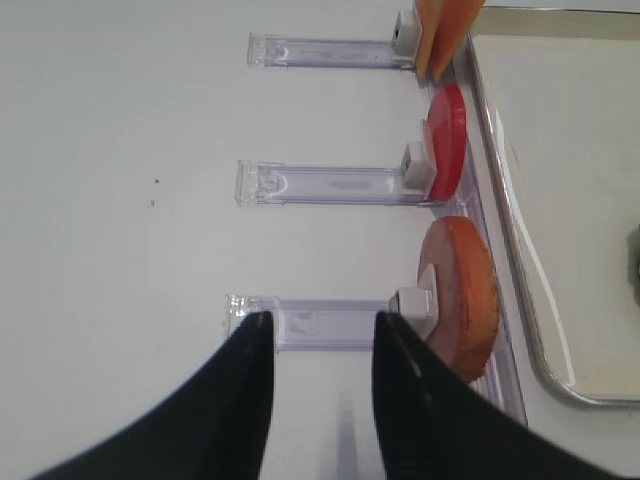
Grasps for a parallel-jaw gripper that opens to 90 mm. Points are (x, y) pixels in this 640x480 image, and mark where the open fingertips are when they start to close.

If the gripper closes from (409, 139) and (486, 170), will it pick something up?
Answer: Yes

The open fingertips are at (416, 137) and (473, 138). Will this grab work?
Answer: Yes

